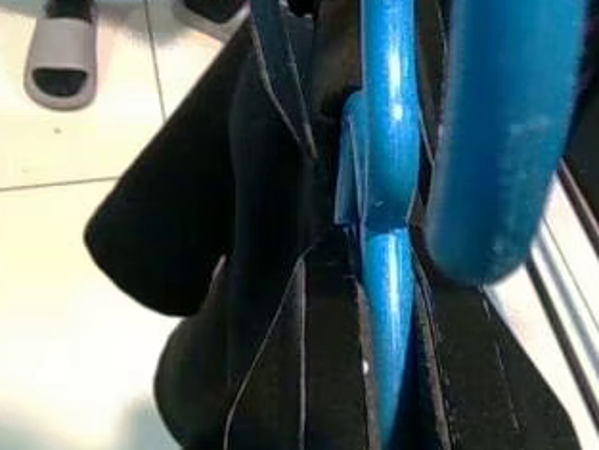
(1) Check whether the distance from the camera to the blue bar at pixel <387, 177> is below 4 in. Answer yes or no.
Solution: yes
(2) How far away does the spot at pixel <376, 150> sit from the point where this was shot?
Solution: I'd say 79 mm.
